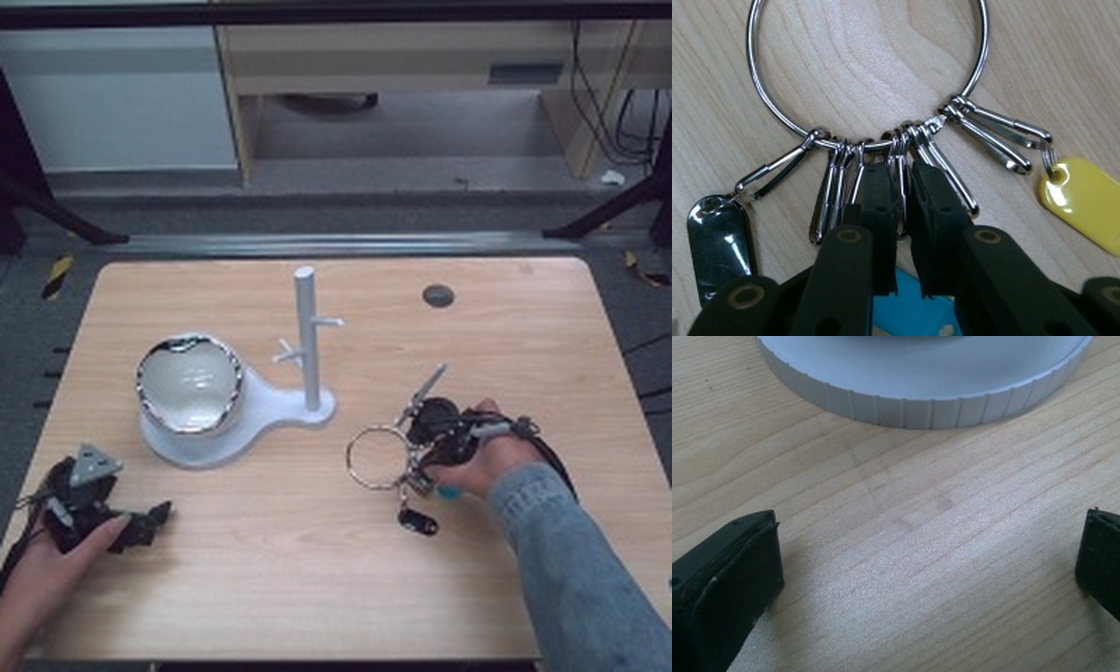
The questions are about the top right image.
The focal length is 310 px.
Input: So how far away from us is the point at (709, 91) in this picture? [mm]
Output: 105 mm
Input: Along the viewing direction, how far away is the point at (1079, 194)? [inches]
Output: 4.5 in
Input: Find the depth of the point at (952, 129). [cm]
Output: 11.5 cm
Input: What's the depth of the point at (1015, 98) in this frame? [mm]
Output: 117 mm
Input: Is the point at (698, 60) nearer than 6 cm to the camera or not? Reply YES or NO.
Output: NO
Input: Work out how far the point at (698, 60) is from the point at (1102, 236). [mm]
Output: 161 mm
